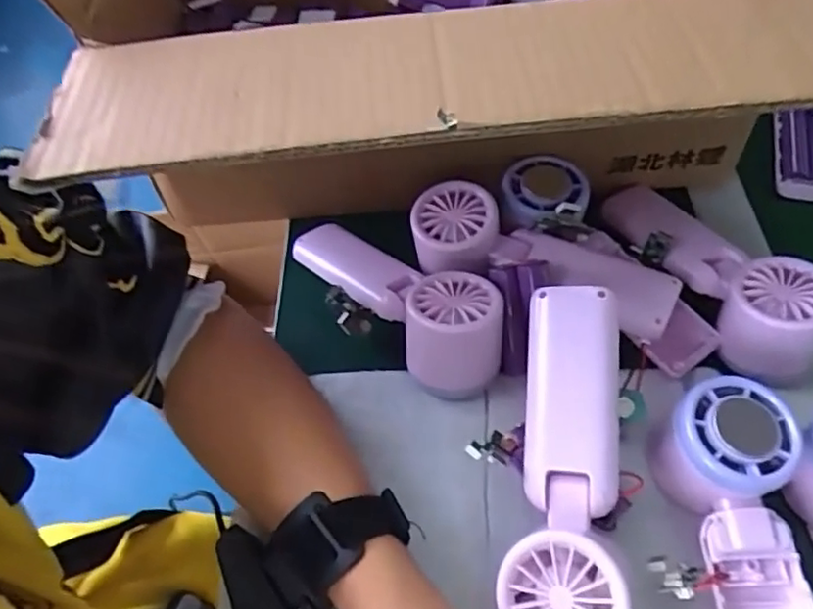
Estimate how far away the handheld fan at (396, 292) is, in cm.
39.0
